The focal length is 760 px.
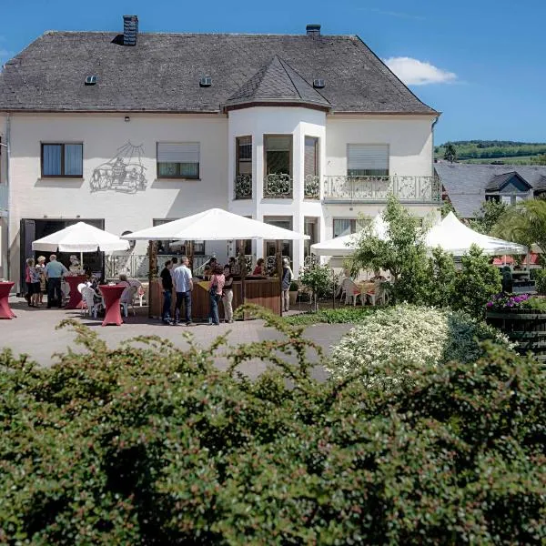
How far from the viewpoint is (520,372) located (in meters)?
4.64

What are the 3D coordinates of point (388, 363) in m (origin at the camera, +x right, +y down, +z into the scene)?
(0.83, 0.65, 5.44)

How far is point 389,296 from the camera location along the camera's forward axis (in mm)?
16703

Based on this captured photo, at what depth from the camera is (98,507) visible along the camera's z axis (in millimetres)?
4207

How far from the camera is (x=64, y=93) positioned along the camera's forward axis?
29.0 m

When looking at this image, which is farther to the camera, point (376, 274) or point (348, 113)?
point (348, 113)

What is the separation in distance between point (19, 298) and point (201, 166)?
8.28m

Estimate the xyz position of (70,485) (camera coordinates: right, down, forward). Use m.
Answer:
(-1.12, 1.17, 4.20)

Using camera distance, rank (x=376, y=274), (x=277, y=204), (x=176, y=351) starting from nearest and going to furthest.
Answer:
(x=176, y=351)
(x=376, y=274)
(x=277, y=204)

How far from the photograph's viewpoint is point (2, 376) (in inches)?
221

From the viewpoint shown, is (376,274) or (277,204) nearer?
(376,274)

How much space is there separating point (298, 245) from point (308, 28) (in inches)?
455

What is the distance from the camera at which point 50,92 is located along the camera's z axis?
29.0 metres

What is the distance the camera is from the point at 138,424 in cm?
443

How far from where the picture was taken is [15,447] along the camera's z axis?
4.58m

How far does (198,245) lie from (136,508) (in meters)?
24.9

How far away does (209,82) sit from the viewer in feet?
98.1

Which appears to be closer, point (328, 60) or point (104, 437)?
point (104, 437)

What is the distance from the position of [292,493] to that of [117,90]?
27391 millimetres

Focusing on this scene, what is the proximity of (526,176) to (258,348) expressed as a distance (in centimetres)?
6416

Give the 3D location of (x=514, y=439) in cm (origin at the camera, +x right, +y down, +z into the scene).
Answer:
(144, 100, 453)

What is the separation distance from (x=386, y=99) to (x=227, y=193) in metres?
7.20

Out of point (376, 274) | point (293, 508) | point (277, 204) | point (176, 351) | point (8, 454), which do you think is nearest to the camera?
point (293, 508)
